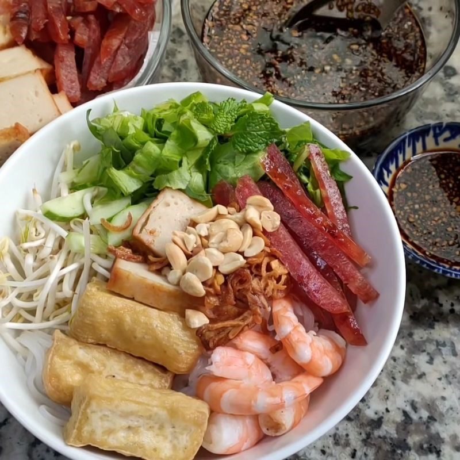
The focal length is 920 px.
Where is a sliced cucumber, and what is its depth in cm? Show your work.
Position in the image: (68, 205)
Opposite edges: (44, 215), (106, 189)
Span in the image = √((106 − 44)² + (215 − 189)²) = 67 px
Actual span ≈ 3.1 cm
Distance from the camera = focal length × actual span ÷ span in the image = 920 × 3.1 ÷ 67 = 42.6 cm
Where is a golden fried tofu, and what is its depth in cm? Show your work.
Position in the image: (134, 329)
Opposite edges: (78, 307), (200, 354)
Span in the image = √((200 − 78)² + (354 − 307)²) = 131 px
Actual span ≈ 5.6 cm
Distance from the camera = focal length × actual span ÷ span in the image = 920 × 5.6 ÷ 131 = 39.3 cm
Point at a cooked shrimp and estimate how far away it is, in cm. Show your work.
Position in the image: (254, 393)
Opposite edges: (198, 395), (322, 382)
Span in the image = √((322 − 198)² + (395 − 382)²) = 125 px
Actual span ≈ 5.2 cm
Distance from the camera = focal length × actual span ÷ span in the image = 920 × 5.2 ÷ 125 = 38.3 cm
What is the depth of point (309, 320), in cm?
41.8
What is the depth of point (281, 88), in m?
0.528
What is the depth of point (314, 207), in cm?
42.6
